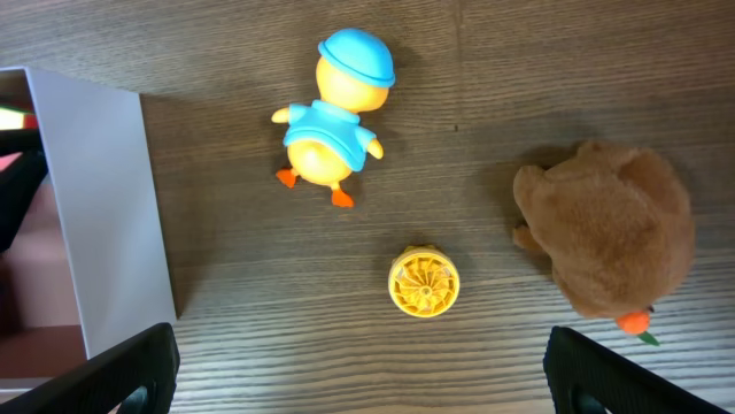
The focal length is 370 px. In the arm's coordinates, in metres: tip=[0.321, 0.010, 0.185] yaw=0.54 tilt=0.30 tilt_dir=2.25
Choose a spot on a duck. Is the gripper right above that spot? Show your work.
Duck: at (330, 144)
Going straight down, the gripper lands at: (376, 217)
Gap right in the picture ≈ -0.028 m
Gap up in the picture ≈ 0.054 m
Picture right, in the arm's axes = (cos(yaw), sin(yaw)) = (cos(0.54), sin(0.54)) = (0.858, 0.514)
Picture up, in the arm's axes = (-sin(yaw), cos(yaw)) = (-0.514, 0.858)
Move = gap right × picture right + gap up × picture up = -0.028 × (0.858, 0.514) + 0.054 × (-0.514, 0.858) = (-0.052, 0.032) m
Goal = tip + move = (0.321, 0.010) + (-0.052, 0.032) = (0.269, 0.042) m
Length of the move = √((-0.052)² + 0.032²) = 0.061 m
Lined up (within 0.02 m)? 0.061 ≥ 0.02, so no
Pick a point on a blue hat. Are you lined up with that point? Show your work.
Blue hat: at (356, 52)
Going straight down, the gripper lands at: (376, 217)
Gap right in the picture ≈ -0.012 m
Gap up in the picture ≈ 0.111 m
Picture right, in the arm's axes = (cos(yaw), sin(yaw)) = (cos(0.54), sin(0.54)) = (0.858, 0.514)
Picture up, in the arm's axes = (-sin(yaw), cos(yaw)) = (-0.514, 0.858)
Move = gap right × picture right + gap up × picture up = -0.012 × (0.858, 0.514) + 0.111 × (-0.514, 0.858) = (-0.067, 0.089) m
Goal = tip + move = (0.321, 0.010) + (-0.067, 0.089) = (0.254, 0.099) m
Length of the move = √((-0.067)² + 0.089²) = 0.111 m
Lined up (within 0.02 m)? 0.111 ≥ 0.02, so no
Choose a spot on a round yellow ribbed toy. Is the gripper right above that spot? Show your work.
Round yellow ribbed toy: at (425, 276)
Going straight down, the gripper lands at: (376, 217)
Gap right in the picture ≈ 0.037 m
Gap up in the picture ≈ -0.038 m
Picture right, in the arm's axes = (cos(yaw), sin(yaw)) = (cos(0.54), sin(0.54)) = (0.858, 0.514)
Picture up, in the arm's axes = (-sin(yaw), cos(yaw)) = (-0.514, 0.858)
Move = gap right × picture right + gap up × picture up = 0.037 × (0.858, 0.514) + (-0.038) × (-0.514, 0.858) = (0.051, -0.014) m
Goal = tip + move = (0.321, 0.010) + (0.051, -0.014) = (0.372, -0.004) m
Length of the move = √(0.051² + (-0.014)²) = 0.053 m
Lined up (within 0.02 m)? 0.053 ≥ 0.02, so no
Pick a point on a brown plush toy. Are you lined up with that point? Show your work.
Brown plush toy: at (603, 205)
Going straight down, the gripper lands at: (376, 217)
Gap right in the picture ≈ 0.125 m
Gap up in the picture ≈ 0.022 m
Picture right, in the arm's axes = (cos(yaw), sin(yaw)) = (cos(0.54), sin(0.54)) = (0.858, 0.514)
Picture up, in the arm's axes = (-sin(yaw), cos(yaw)) = (-0.514, 0.858)
Move = gap right × picture right + gap up × picture up = 0.125 × (0.858, 0.514) + 0.022 × (-0.514, 0.858) = (0.096, 0.083) m
Goal = tip + move = (0.321, 0.010) + (0.096, 0.083) = (0.417, 0.093) m
Length of the move = √(0.096² + 0.083²) = 0.127 m
Lined up (within 0.02 m)? 0.127 ≥ 0.02, so no
